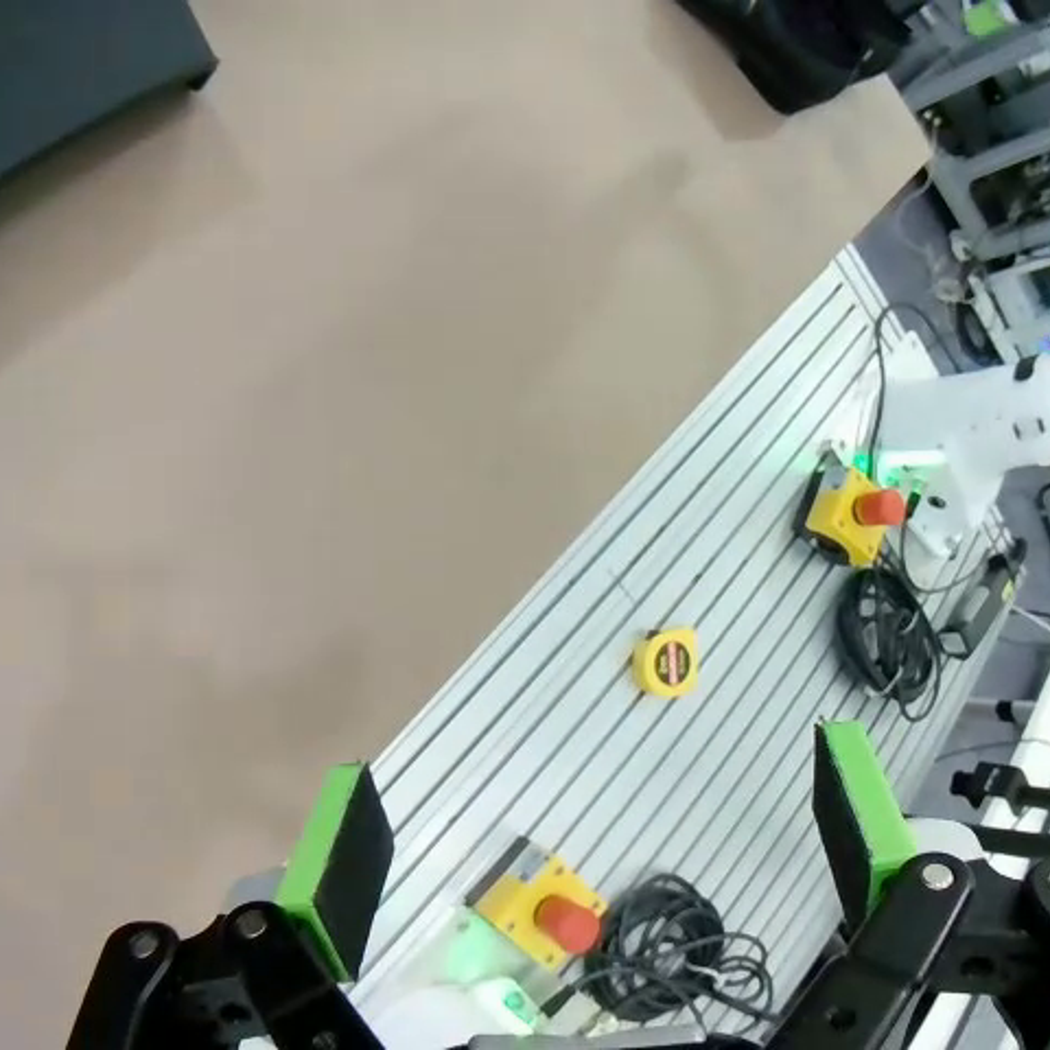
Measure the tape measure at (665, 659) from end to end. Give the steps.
True size ≈ 5.8 cm
Edges: (665, 631), (665, 696)
Size in the image = 696 − 631 = 65 px
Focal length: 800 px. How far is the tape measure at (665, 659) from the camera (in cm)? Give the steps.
Distance from the camera = focal length × true size ÷ size in the image = 800 × 5.8 ÷ 65 = 71.4 cm
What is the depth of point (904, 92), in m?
2.108
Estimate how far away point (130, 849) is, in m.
0.353
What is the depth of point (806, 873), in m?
0.809
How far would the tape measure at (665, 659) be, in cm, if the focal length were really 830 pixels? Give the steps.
Distance from the camera = focal length × true size ÷ size in the image = 830 × 5.8 ÷ 65 = 74.1 cm
